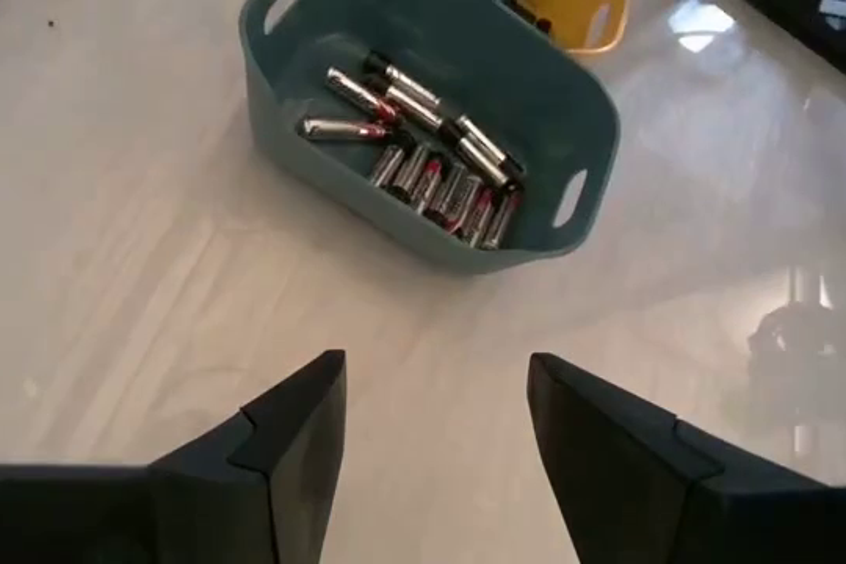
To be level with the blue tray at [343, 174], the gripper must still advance 10 centimetres.
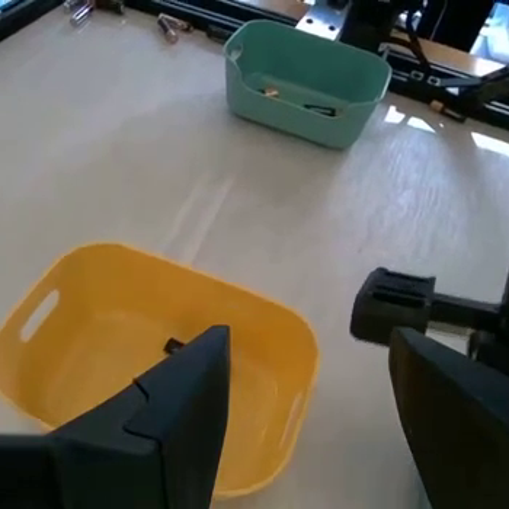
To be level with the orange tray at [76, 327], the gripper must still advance 16 centimetres.
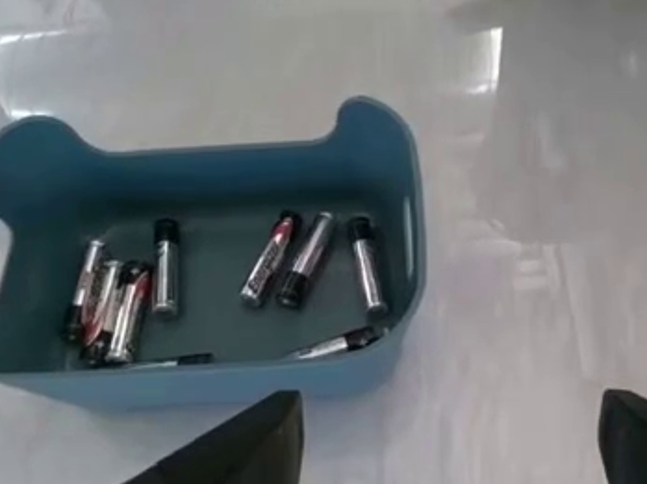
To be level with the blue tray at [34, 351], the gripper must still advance 11 centimetres.
